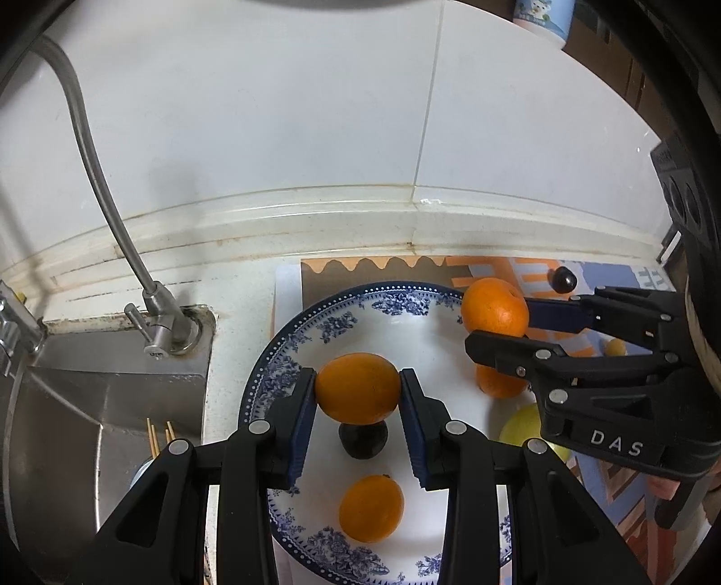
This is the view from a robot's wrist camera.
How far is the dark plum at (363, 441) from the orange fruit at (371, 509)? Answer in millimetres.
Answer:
37 mm
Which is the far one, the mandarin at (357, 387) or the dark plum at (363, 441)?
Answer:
The dark plum
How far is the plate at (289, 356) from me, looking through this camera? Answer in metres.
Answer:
0.172 m
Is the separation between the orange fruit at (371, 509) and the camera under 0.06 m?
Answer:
No
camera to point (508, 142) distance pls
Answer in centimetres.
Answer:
20.0 cm
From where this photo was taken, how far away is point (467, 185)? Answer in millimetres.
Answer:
237 mm
